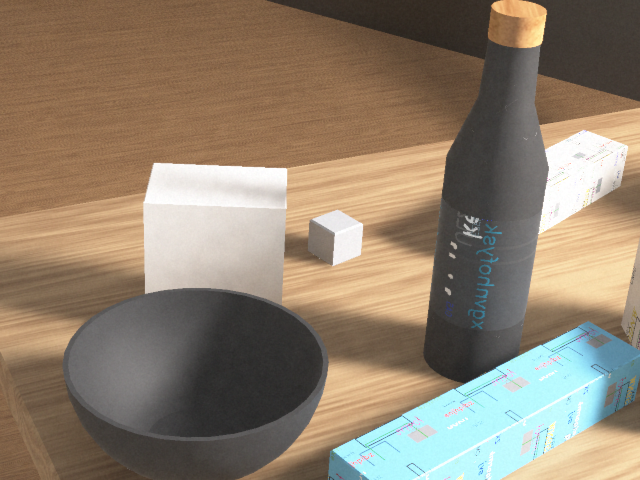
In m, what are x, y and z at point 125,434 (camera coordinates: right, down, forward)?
(-0.096, 0.096, 0.589)

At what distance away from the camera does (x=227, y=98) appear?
3377 millimetres

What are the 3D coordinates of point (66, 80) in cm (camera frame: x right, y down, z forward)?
(-72.8, -45.8, 342.7)

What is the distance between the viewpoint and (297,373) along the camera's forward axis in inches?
26.84

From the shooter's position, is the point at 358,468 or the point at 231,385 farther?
the point at 231,385

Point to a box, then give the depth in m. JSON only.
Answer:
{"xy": [215, 228], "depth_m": 0.730}

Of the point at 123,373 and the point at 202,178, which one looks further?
the point at 202,178

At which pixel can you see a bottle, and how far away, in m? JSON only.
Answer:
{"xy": [490, 207], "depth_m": 0.678}

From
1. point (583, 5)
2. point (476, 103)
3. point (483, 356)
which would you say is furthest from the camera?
point (583, 5)

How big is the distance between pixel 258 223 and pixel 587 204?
1.120ft

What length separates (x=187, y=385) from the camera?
0.70m

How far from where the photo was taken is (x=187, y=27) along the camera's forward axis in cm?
387.3

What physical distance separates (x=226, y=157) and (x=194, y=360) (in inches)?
92.70

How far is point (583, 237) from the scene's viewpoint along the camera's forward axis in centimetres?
91.3

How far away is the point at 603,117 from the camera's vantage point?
1122 mm

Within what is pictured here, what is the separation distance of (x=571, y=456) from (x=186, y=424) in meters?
0.22

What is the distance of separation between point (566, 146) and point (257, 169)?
31.3cm

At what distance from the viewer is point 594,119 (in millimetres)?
1117

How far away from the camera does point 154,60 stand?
3602 mm
